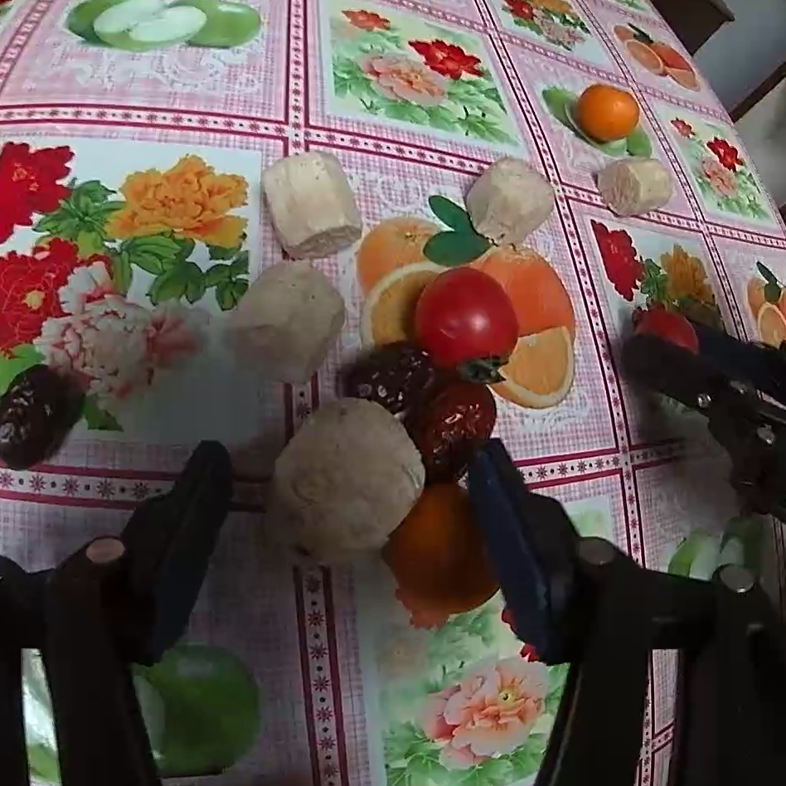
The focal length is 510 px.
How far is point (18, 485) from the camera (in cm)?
10.5
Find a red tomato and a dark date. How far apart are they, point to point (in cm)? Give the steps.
Red tomato: pixel (467, 325), depth ≈ 13.5 cm
Dark date: pixel (29, 422), depth ≈ 9.9 cm
Gap in the image plane ≈ 10.8 cm
Depth gap = 13.5 - 9.9 = 3.6 cm
Straight-line distance = √(gap in the image plane² + depth gap²) = √(10.8² + 3.6²) = 11.4 cm
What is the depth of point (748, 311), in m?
0.230
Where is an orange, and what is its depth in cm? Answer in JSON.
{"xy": [604, 112], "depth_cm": 22.7}
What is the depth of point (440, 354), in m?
0.138
